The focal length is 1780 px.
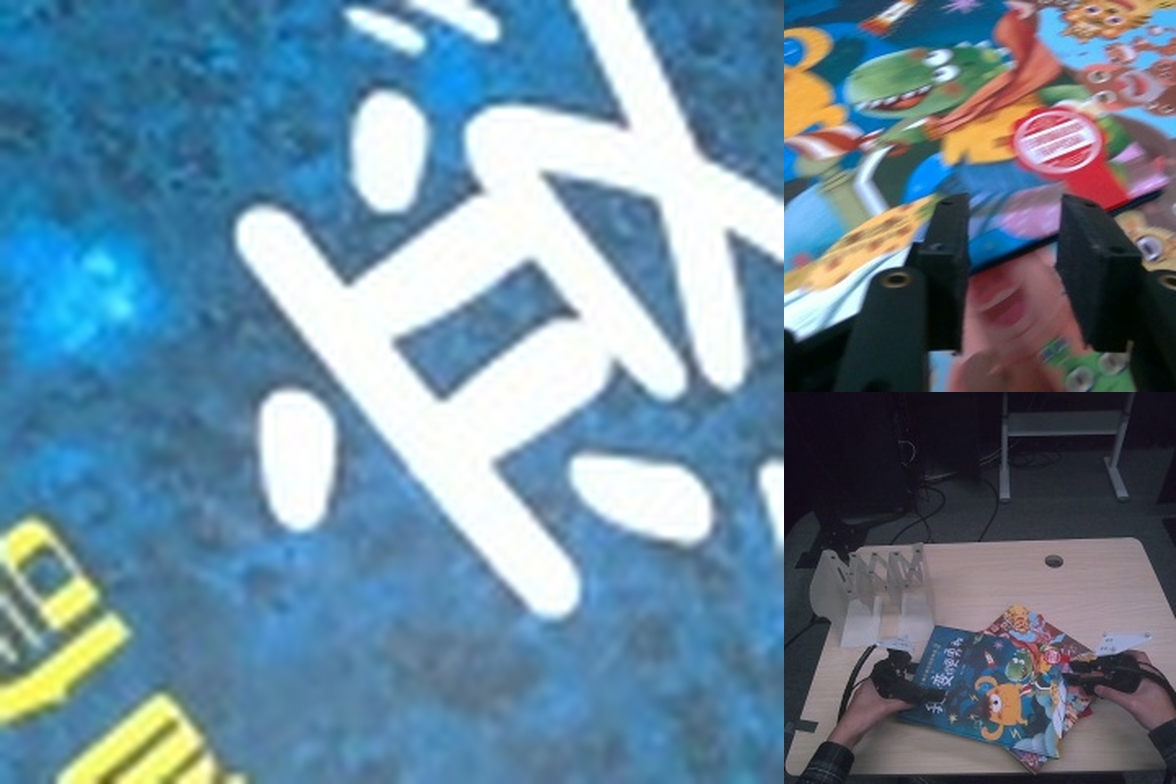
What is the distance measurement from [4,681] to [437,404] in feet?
0.086

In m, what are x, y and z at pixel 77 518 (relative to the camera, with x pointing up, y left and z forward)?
(-0.005, 0.014, 0.076)

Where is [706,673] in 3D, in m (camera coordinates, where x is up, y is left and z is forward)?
(-0.013, -0.015, 0.088)

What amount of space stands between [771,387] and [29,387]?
1.62 inches

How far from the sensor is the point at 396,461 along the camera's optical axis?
85 mm

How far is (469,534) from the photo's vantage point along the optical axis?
8.5 cm

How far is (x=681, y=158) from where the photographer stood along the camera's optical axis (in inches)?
4.00

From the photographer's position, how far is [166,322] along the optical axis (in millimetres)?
82

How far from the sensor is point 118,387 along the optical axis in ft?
0.261

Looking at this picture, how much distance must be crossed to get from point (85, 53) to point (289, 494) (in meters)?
0.024

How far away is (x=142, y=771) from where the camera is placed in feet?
0.241

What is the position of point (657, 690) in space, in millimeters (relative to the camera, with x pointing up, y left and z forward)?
(-14, -12, 87)

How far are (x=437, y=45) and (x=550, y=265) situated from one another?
0.045ft

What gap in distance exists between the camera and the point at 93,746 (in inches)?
2.86

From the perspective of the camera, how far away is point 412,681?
0.265 ft

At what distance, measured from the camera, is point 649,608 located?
0.088 meters
